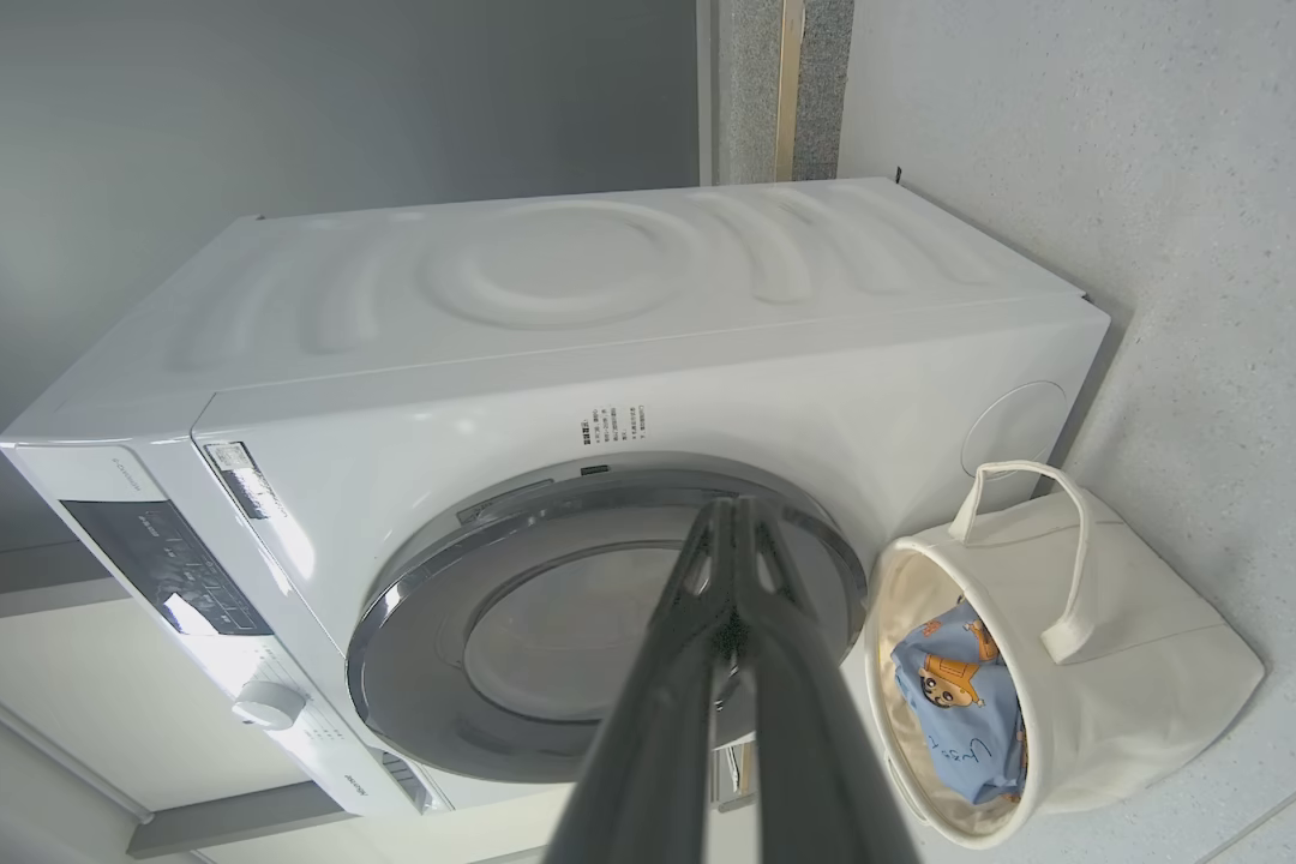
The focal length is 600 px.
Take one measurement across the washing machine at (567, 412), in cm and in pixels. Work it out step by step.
Physical size ≈ 83.9 cm
Opposite edges: (233, 710), (828, 181)
Apparent size = √((828 - 233)² + (710 - 181)²) = 796 px
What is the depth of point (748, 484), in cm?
46.2
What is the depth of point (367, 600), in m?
0.474
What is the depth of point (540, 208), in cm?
67.3
